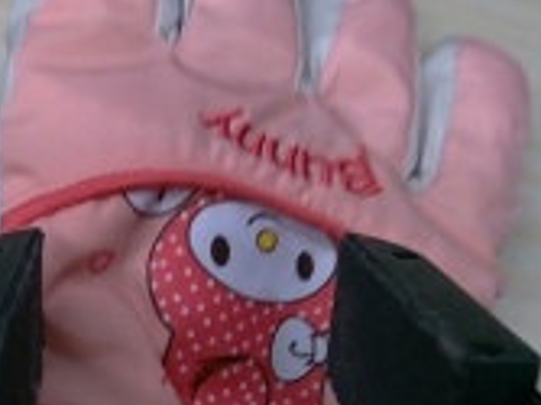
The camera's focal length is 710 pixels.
| distance between the pink glove seen at (244, 170) and the spot at (147, 17) | 45 millimetres |
| more remote of the spot at (105, 396) and the spot at (477, 137) | the spot at (477, 137) |
| the pink glove seen at (244, 170)-the spot at (147, 17) closer to camera | the pink glove seen at (244, 170) |
| the spot at (400, 254) depth value | 96 millimetres |
| the spot at (37, 63)/the spot at (380, 69) farther from lens | the spot at (380, 69) |
| the spot at (364, 124) to the spot at (400, 254) straight line | 55 millimetres |
| the spot at (364, 124) depth | 146 millimetres |
